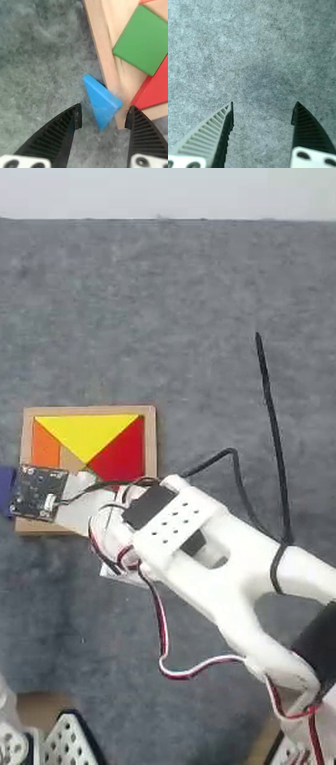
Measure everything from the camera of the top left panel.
Q1. Please check if the green square at pixel 146,39's width goes beyond 2.3 centimeters.
A1. yes

Q2. Let me know the depth of the green square at pixel 146,39. Use centimetres. Reply in plain English.
A2. Roughly 11.7 centimeters.

